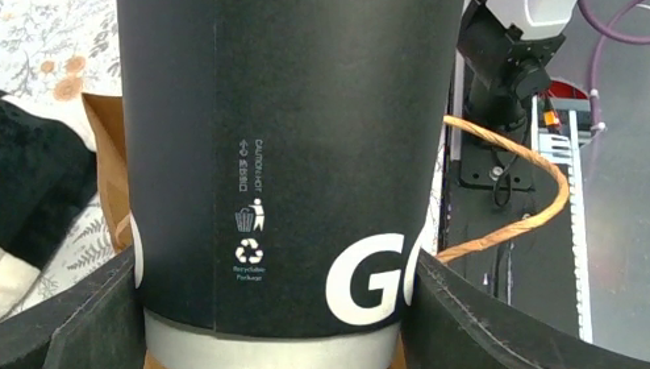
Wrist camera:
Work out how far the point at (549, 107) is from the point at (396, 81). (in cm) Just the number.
58.1

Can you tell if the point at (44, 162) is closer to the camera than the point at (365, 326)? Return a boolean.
False

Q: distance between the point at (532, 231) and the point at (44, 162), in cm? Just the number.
49.5

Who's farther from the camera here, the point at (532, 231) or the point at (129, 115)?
point at (532, 231)

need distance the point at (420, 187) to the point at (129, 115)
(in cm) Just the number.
6.0

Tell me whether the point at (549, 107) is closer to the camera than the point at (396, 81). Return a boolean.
False

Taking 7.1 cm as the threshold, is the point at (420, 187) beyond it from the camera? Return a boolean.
True

